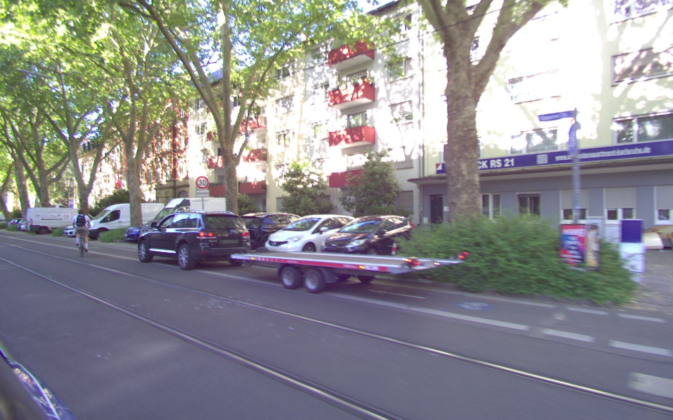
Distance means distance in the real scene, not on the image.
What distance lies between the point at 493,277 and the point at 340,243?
13.9 feet

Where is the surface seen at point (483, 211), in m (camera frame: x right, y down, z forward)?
(3.98, 0.04, 10.02)

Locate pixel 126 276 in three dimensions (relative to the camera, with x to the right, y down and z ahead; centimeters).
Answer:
(-557, 172, 977)

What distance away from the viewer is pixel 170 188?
43433mm

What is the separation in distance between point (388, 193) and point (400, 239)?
11.9 m

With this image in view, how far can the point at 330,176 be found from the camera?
84.6ft

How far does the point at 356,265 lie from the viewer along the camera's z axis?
702 centimetres

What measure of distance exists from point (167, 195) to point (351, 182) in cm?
3016

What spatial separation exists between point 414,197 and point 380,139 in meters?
4.61

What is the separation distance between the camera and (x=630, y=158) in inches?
588

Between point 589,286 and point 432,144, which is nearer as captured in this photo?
point 589,286

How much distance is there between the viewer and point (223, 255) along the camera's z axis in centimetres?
1038

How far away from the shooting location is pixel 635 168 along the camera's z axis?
14958 millimetres

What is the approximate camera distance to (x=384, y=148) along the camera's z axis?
24456 millimetres

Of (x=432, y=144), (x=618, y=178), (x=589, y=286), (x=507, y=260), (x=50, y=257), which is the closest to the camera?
(x=589, y=286)

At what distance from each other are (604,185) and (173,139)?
41779mm

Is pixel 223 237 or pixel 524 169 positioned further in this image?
pixel 524 169

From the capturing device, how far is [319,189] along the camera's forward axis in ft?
86.6

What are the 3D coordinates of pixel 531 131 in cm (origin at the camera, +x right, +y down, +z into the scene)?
(992, -387, 1873)

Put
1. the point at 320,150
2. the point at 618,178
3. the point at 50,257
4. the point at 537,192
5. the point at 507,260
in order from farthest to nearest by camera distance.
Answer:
the point at 320,150, the point at 537,192, the point at 618,178, the point at 50,257, the point at 507,260

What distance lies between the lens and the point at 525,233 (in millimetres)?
7796

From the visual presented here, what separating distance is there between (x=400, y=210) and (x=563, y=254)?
45.0 ft

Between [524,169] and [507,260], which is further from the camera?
[524,169]
